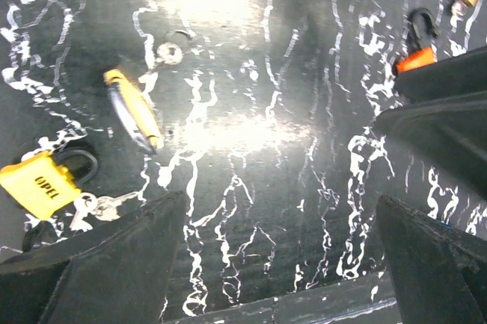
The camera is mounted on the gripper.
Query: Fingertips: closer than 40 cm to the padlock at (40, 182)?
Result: yes
